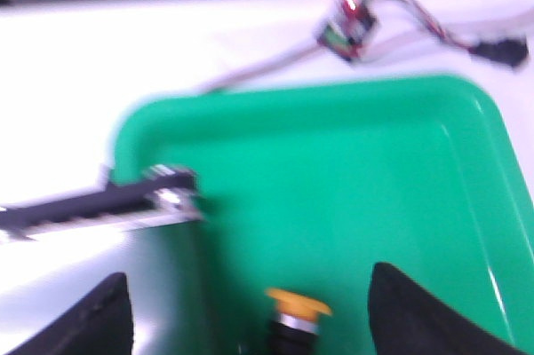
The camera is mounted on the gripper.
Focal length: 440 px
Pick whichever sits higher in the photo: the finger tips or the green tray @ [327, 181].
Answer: the green tray @ [327, 181]
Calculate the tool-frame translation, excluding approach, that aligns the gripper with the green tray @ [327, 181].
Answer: right: 5.0 cm, down: 3.2 cm
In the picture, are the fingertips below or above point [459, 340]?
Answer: above
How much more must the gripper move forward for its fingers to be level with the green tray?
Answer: approximately 17.9 cm
